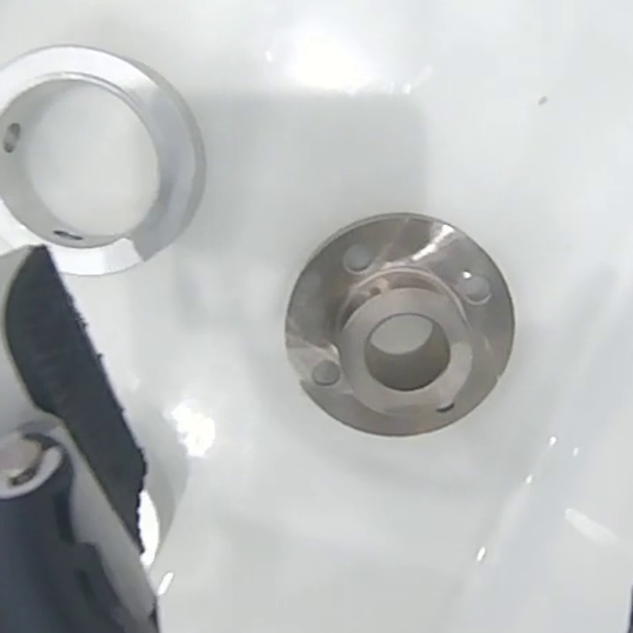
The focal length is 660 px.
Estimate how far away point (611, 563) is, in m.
0.191
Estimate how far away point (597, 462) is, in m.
0.183
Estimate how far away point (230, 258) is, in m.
0.164
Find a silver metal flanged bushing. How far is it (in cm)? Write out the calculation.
Location: (399, 313)
Endpoints: (286, 324), (513, 324)
Size in the image = 513 - 286 = 227 px
True size ~ 5.5 cm
Distance = focal length * true size / size in the image = 660 * 5.5 / 227 = 16.0 cm
